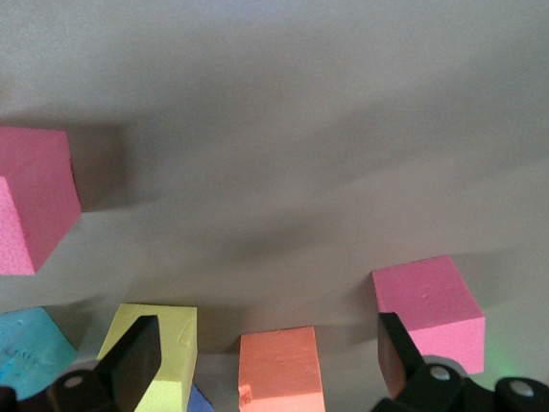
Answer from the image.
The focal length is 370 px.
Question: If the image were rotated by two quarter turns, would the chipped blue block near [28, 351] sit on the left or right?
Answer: Right.

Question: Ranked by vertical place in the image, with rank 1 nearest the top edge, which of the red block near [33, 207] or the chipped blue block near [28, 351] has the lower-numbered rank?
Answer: The red block.

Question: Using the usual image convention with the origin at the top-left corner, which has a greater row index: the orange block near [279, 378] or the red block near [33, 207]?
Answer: The orange block.

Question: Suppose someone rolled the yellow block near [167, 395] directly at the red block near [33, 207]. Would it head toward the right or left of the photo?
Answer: Left.

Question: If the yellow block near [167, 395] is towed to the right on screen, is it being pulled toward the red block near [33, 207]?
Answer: No.

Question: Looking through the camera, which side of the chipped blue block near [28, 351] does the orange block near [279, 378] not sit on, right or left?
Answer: Left.

